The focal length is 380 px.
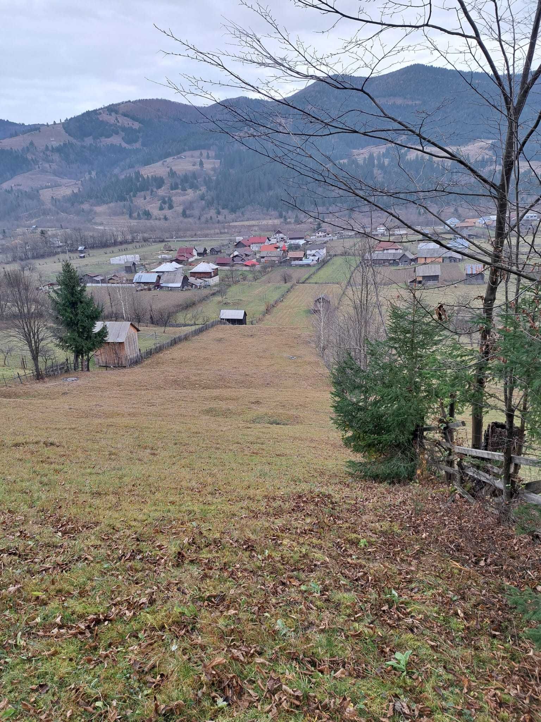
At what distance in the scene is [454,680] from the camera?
3770 mm

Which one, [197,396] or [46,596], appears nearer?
[46,596]

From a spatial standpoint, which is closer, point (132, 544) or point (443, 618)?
point (443, 618)

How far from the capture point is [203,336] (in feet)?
149

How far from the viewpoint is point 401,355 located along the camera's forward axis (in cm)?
927

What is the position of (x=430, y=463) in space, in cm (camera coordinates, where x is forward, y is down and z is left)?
(927, 248, -387)

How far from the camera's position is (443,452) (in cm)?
895

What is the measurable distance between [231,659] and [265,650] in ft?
1.21

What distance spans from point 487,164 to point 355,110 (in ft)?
5.97

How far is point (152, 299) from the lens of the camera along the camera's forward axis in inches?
2457

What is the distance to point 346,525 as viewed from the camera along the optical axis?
699cm

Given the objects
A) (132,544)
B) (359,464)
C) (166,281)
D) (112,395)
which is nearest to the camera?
(132,544)

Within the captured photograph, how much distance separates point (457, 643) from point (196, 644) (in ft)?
9.36

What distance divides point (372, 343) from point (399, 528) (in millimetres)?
4713

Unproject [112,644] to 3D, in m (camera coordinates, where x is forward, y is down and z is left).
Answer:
(4.16, 3.08, 1.72)

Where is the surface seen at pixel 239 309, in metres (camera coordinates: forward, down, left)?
(56.50, -7.66, 4.60)

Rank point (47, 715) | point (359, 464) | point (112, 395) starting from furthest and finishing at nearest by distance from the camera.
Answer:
point (112, 395) > point (359, 464) > point (47, 715)

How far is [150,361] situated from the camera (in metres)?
36.3

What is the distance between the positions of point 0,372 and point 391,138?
1503 inches

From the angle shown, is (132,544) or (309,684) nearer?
(309,684)

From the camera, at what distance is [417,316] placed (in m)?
8.82

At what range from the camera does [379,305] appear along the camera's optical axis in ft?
54.0

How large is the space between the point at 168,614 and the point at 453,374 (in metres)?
5.78
